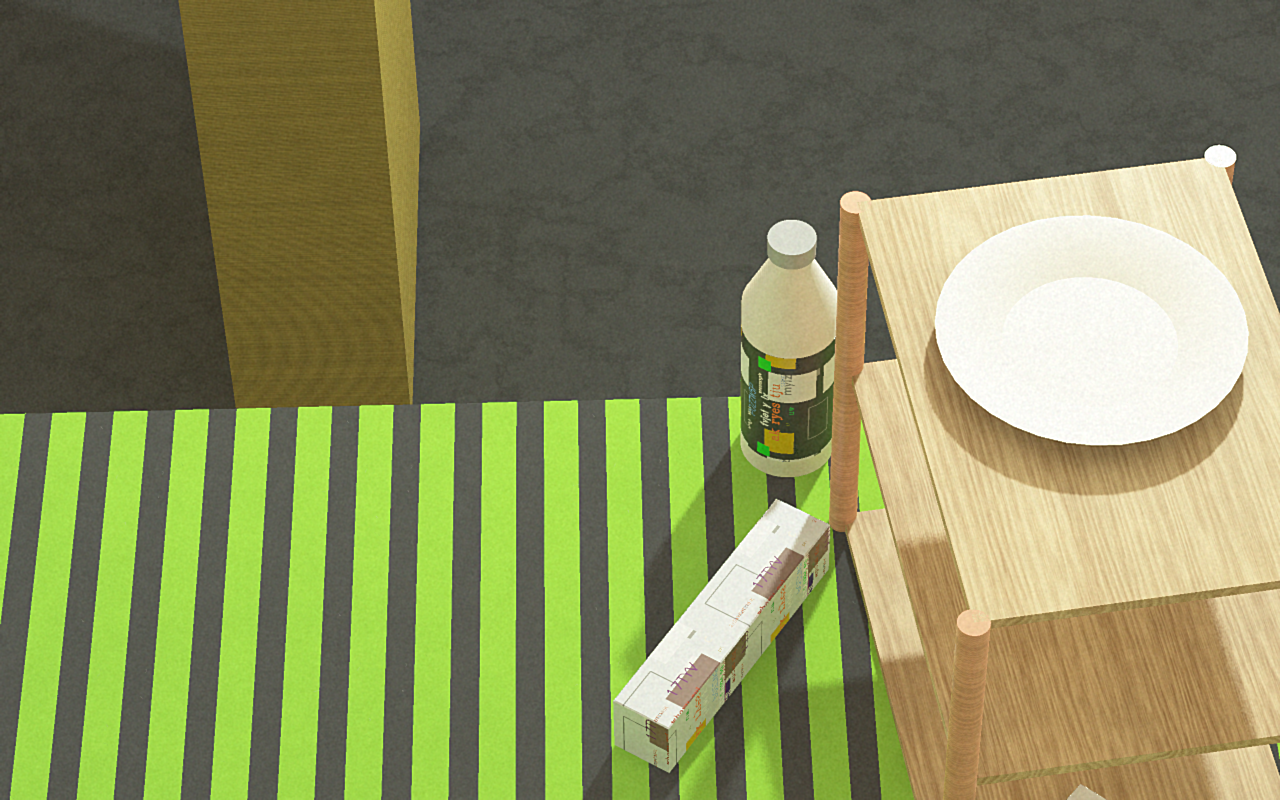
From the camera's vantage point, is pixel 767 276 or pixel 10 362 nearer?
pixel 767 276

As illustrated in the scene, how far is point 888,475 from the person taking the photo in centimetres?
225.3

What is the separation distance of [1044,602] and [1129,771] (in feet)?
1.01

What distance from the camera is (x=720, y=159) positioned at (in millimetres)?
3767

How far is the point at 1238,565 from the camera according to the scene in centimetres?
202.2

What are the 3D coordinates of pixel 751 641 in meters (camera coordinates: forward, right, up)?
(2.324, 0.068, -0.148)

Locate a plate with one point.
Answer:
(1091, 330)

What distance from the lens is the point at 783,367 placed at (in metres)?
2.37

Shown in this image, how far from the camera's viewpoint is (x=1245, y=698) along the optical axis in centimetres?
214.0

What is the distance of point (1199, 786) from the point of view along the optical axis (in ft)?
7.46

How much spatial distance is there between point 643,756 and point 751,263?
1422mm

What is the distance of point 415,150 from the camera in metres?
3.71

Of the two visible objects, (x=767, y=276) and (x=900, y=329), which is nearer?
(x=900, y=329)

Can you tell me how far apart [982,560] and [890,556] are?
0.37 meters

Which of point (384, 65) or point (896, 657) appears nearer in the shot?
point (896, 657)

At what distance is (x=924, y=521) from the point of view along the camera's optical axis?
2.23 meters

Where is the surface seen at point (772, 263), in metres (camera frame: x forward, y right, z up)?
(2.335, 0.081, 0.084)

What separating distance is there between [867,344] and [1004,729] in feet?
4.89
